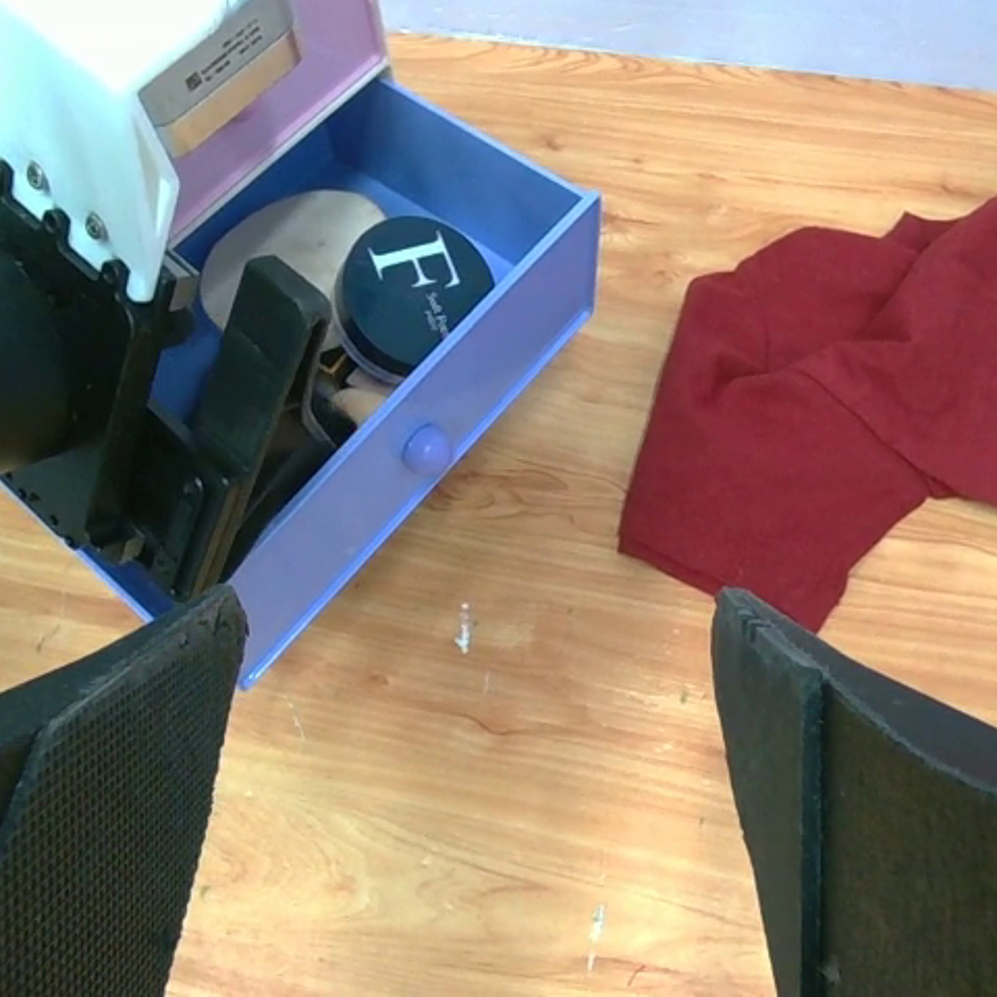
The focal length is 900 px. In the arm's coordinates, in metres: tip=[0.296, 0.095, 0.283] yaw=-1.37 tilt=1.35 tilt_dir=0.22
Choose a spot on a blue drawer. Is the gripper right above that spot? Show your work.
Blue drawer: at (391, 150)
Where the gripper would land: (533, 828)
Offset right in the image ≈ -0.060 m
Offset up in the image ≈ 0.276 m
Image right, in the arm's axes = (cos(yaw), sin(yaw)) = (cos(-1.37), sin(-1.37)) = (0.199, -0.980)
Image up, in the arm's axes = (-sin(yaw), cos(yaw)) = (0.980, 0.199)
Move = offset right · image right + offset up · image up = -0.060 · (0.199, -0.980) + 0.276 · (0.980, 0.199) = (0.259, 0.114) m
Goal = tip + move = (0.296, 0.095) + (0.259, 0.114) = (0.555, 0.209) m
Length of the move = √(0.259² + 0.114²) = 0.283 m
Lined up (within 0.02 m)? 0.283 ≥ 0.02, so no
